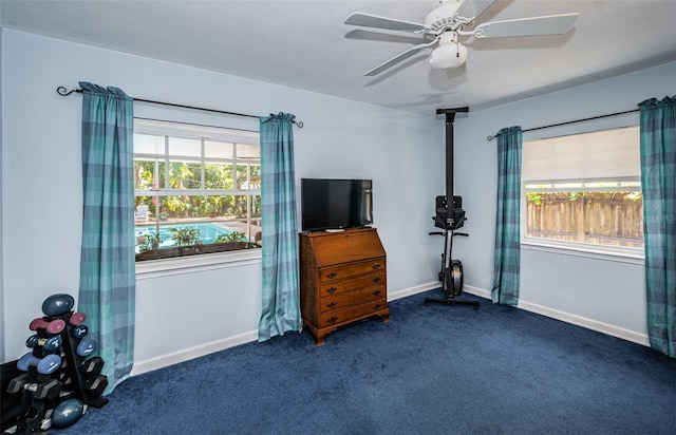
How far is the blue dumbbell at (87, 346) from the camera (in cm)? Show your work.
Edge pixels: (76, 347), (95, 347)
Actual size ≈ 12.6 cm
Size in pixels = 95 − 76 = 19 px
Focal length ≈ 290 px
Depth = focal length × actual size ÷ size in pixels = 290 × 12.6 ÷ 19 = 192.3 cm
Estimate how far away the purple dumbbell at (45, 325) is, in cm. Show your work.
Edge pixels: (29, 323), (65, 327)
Actual size ≈ 22.4 cm
Size in pixels = √((65 − 29)² + (327 − 323)²) = 36 px
Depth = focal length × actual size ÷ size in pixels = 290 × 22.4 ÷ 36 = 180.4 cm
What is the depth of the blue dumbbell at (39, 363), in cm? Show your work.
Edge pixels: (17, 362), (61, 364)
Actual size ≈ 26.3 cm
Size in pixels = √((61 − 17)² + (364 − 362)²) = 44 px
Depth = focal length × actual size ÷ size in pixels = 290 × 26.3 ÷ 44 = 173.3 cm
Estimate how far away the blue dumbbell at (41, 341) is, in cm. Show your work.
Edge pixels: (25, 342), (62, 343)
Actual size ≈ 22.3 cm
Size in pixels = √((62 − 25)² + (343 − 342)²) = 37 px
Depth = focal length × actual size ÷ size in pixels = 290 × 22.3 ÷ 37 = 174.8 cm
